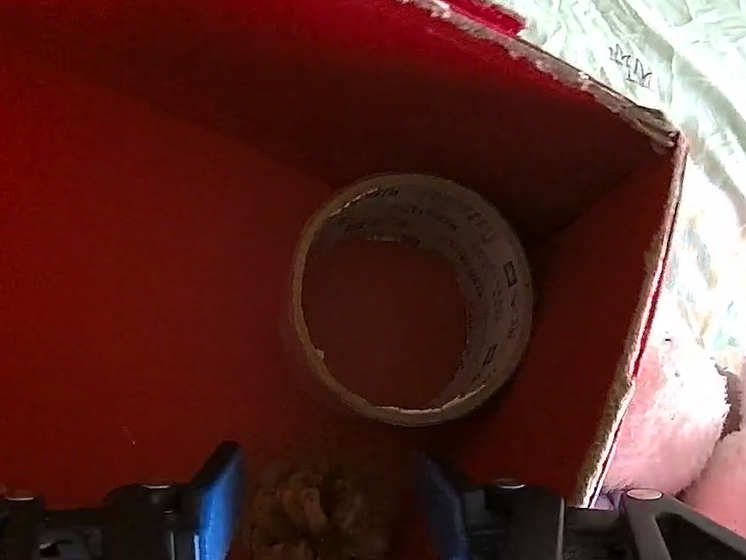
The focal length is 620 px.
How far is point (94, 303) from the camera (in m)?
0.241
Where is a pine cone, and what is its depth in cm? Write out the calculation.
Position in the image: (319, 533)
Edge pixels: (249, 532), (389, 532)
Apparent size = 389 - 249 = 140 px
Actual size: about 4.9 cm
Distance from the camera = focal length * actual size / apparent size = 620 * 4.9 / 140 = 21.7 cm
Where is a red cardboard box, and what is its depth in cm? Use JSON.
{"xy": [25, 135], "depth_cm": 25.4}
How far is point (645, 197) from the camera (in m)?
0.147
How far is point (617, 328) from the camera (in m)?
0.134
